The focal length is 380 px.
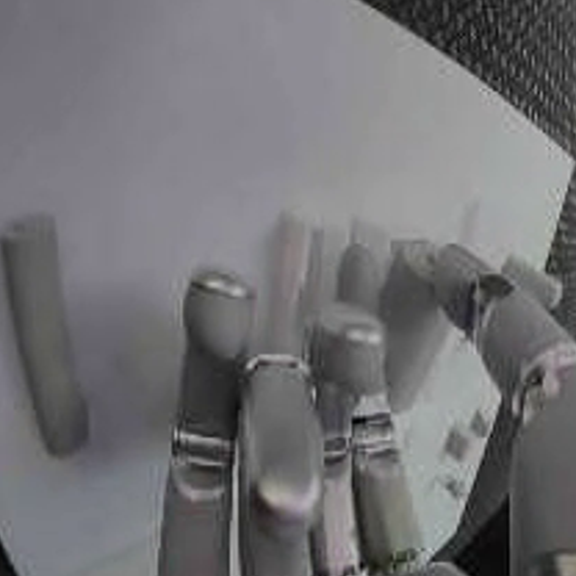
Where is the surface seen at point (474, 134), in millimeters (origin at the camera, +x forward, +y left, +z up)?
(171, -91, 67)

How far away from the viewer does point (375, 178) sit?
149mm

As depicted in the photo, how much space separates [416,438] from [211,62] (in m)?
0.221

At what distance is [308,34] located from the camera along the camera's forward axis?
0.116 meters

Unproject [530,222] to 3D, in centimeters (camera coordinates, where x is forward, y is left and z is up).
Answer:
(23.5, -17.5, 4.5)

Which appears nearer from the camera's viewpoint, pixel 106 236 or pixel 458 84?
pixel 106 236

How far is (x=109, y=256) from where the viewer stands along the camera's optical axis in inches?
4.20

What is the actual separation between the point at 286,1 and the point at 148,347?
3.75 inches

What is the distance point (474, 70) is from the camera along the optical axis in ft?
0.532

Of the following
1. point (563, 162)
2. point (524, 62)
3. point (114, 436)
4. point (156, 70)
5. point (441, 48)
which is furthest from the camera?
point (563, 162)

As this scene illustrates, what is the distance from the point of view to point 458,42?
0.151 meters

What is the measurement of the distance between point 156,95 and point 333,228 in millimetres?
76

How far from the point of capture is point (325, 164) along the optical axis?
13.5 centimetres

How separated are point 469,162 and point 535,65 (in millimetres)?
86

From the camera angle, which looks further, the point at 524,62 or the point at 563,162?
the point at 563,162

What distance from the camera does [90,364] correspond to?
0.111 metres

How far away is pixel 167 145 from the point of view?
106mm
